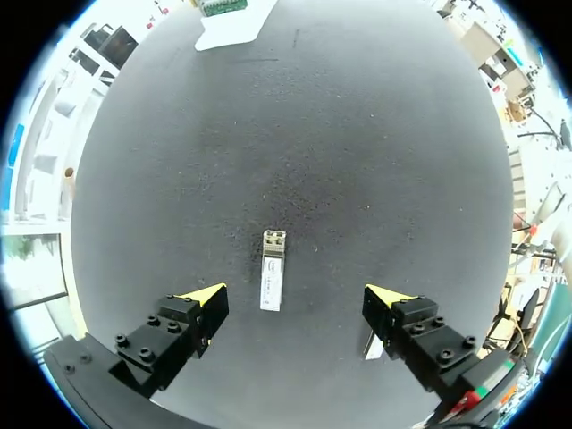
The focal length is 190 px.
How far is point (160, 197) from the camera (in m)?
0.130
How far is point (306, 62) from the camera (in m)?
0.132
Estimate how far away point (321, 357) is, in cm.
12.2
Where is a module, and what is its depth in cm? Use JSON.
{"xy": [273, 281], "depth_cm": 11.9}
